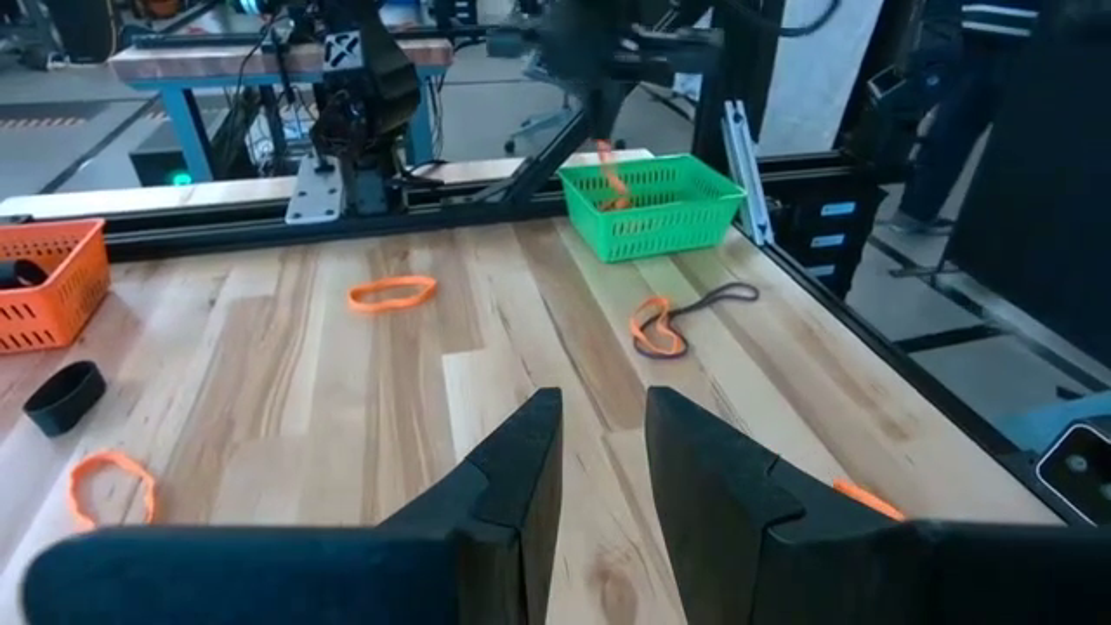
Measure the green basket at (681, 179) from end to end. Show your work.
Actual size ≈ 16.1 cm
Edges: (571, 216), (743, 198)
Size in pixels = √((743 − 571)² + (216 − 198)²) = 173 px
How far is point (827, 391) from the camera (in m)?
0.384
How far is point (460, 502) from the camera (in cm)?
6.2
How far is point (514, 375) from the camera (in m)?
0.394
